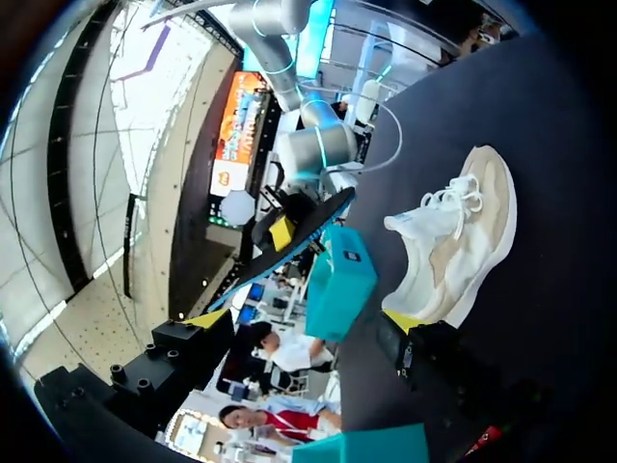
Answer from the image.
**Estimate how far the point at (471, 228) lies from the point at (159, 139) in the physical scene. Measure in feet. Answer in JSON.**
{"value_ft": 19.8}

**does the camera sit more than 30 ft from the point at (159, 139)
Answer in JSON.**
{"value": false}

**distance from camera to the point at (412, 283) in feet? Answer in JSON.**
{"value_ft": 0.9}

